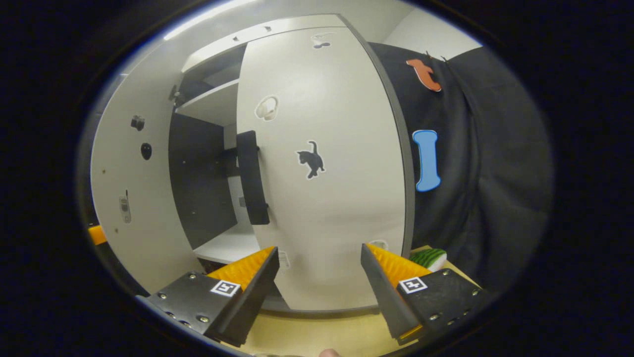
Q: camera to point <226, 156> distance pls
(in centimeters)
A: 55.3cm.
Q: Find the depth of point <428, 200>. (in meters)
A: 0.585m.
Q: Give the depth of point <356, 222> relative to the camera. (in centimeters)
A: 23.1cm.
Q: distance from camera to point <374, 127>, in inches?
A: 8.3in.
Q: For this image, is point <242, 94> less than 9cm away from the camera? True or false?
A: False.
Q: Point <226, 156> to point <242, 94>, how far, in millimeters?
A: 414mm.
